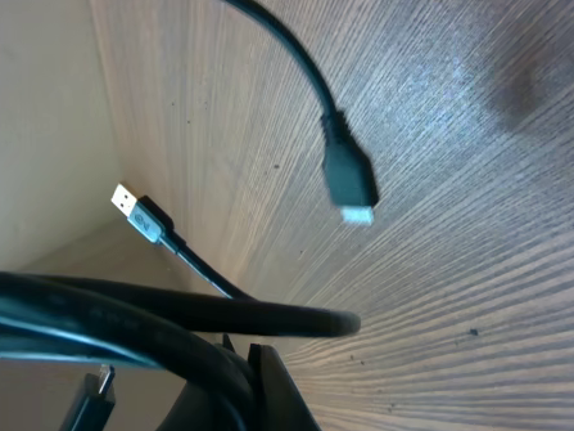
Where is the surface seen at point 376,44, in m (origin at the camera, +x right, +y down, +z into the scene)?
(0.043, -0.084, 0.209)

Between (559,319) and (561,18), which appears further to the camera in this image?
(559,319)

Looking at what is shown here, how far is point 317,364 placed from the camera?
1.628 ft

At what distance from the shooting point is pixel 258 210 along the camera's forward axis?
41.5 cm

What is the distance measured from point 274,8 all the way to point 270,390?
24.1 cm

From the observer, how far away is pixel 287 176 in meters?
0.34

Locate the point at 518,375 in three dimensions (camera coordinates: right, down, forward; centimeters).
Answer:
(12.9, 8.9, 24.7)

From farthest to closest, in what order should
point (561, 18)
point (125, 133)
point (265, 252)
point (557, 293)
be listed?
1. point (125, 133)
2. point (265, 252)
3. point (557, 293)
4. point (561, 18)

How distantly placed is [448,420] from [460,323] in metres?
0.11

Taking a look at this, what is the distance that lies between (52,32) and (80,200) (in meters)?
0.42

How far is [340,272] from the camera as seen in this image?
34.7 centimetres

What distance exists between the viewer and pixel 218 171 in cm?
44.9

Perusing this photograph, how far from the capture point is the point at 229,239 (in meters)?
0.53

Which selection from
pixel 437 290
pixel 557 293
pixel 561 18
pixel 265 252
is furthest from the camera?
pixel 265 252

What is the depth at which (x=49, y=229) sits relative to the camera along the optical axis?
0.88 metres

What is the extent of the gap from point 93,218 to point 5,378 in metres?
0.39

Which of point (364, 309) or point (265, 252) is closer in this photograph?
point (364, 309)

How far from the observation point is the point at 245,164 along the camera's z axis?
0.39m

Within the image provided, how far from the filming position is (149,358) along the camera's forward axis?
0.06 metres

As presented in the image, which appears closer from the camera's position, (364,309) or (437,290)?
(437,290)

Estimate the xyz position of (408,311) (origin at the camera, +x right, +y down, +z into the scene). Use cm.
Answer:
(8.4, 6.7, 30.0)

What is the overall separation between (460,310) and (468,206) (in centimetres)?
7.6

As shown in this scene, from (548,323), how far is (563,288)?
25 mm
